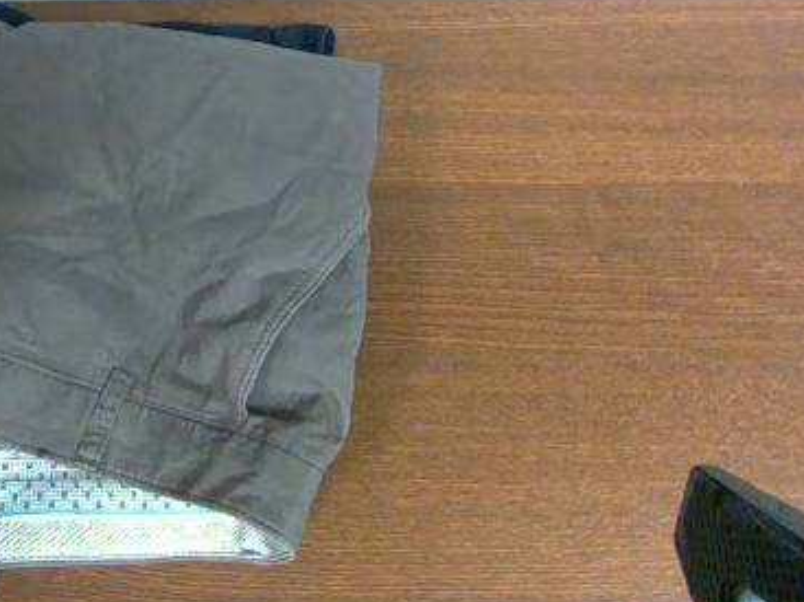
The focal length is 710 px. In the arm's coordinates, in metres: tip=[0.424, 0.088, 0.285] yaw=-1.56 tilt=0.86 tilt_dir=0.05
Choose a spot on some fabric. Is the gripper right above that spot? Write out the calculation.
Fabric: pixel (82, 281)
Where the gripper would land: (362, 546)
Gap right in the picture ~ -0.135 m
Gap up in the picture ~ 0.117 m
Picture right, in the arm's axes = (cos(yaw), sin(yaw)) = (cos(-1.56), sin(-1.56)) = (0.011, -1.000)
Picture up, in the arm's axes = (-sin(yaw), cos(yaw)) = (1.000, 0.011)
Move = gap right * picture right + gap up * picture up = -0.135 * (0.011, -1.000) + 0.117 * (1.000, 0.011) = (0.116, 0.136) m
Goal = tip + move = (0.424, 0.088) + (0.116, 0.136) = (0.540, 0.224) m
Length of the move = sqrt(0.116**2 + 0.136**2) = 0.179 m
Lined up (within 0.02 m)? 0.179 >= 0.02, so no
